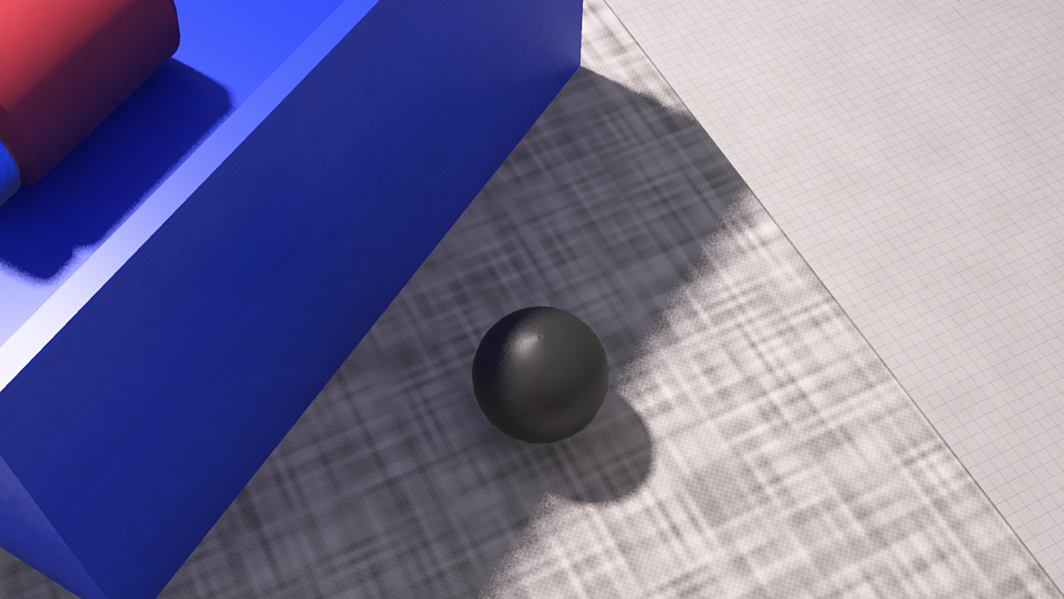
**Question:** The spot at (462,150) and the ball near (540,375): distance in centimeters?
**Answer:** 9.6 cm

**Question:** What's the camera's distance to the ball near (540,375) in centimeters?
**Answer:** 35.4 cm

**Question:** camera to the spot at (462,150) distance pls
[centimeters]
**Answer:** 41.3 cm

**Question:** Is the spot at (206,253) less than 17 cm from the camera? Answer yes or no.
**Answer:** No

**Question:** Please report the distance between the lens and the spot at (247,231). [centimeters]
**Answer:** 31.5 cm

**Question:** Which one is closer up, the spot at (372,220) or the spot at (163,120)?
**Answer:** The spot at (372,220)

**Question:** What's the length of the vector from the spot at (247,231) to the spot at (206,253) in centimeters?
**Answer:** 1.6 cm

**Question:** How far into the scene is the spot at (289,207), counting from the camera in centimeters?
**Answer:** 32.8 cm

